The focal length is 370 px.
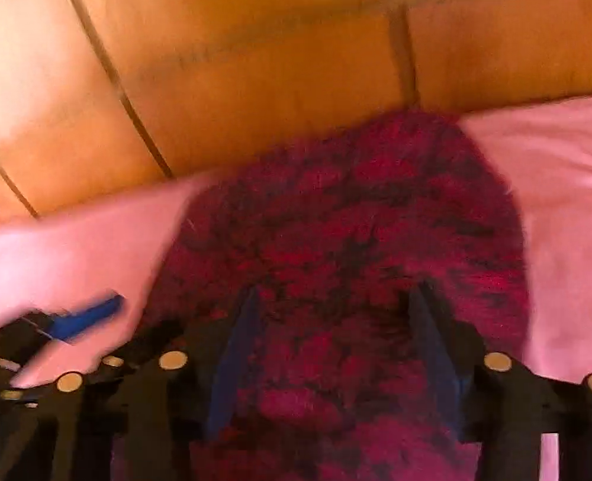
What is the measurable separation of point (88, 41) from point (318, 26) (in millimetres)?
315

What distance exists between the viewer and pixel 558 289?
202 mm

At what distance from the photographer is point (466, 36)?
387mm

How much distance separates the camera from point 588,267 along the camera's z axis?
202mm

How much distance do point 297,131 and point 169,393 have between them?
18.64 inches

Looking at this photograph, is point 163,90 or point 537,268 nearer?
point 537,268

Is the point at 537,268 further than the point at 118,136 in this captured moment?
No

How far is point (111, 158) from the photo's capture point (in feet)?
1.76

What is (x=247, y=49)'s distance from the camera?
42.0 cm

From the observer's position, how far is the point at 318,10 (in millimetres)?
374

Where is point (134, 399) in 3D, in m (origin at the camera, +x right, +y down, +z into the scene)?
(-0.035, 0.035, 0.069)

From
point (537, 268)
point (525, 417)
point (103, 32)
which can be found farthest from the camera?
point (103, 32)

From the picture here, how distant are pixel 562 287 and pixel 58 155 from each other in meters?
0.70

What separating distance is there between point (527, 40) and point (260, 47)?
14.47 inches

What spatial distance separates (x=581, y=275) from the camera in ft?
0.66

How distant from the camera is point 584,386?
0.200 feet

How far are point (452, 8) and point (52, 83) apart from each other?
0.58 meters

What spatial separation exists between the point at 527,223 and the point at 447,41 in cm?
28.8

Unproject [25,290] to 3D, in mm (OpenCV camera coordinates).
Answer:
(-406, 85, 437)

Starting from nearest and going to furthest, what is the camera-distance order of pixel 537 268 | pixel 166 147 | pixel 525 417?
1. pixel 525 417
2. pixel 537 268
3. pixel 166 147

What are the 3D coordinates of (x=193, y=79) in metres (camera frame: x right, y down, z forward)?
(-0.143, -0.213, 0.449)

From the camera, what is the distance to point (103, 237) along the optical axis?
454 millimetres
